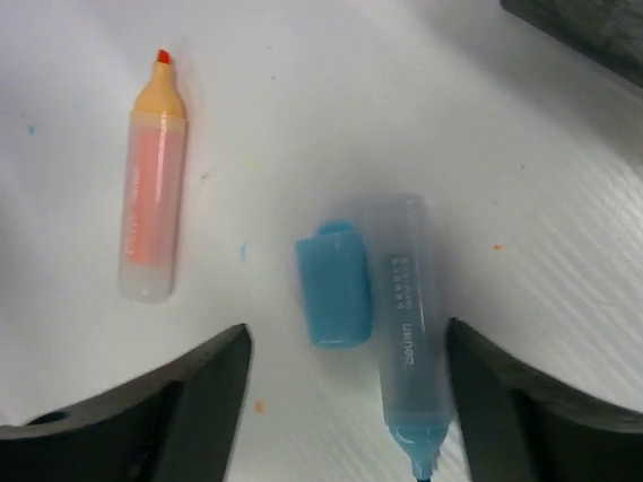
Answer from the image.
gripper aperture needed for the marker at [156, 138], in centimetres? 2.1 centimeters
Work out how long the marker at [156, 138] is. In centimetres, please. 10.3 centimeters
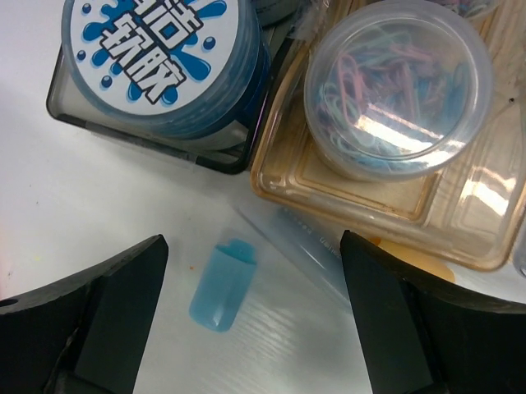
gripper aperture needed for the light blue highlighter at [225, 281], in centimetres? 2.4 centimeters
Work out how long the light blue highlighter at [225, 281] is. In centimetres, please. 4.6 centimeters
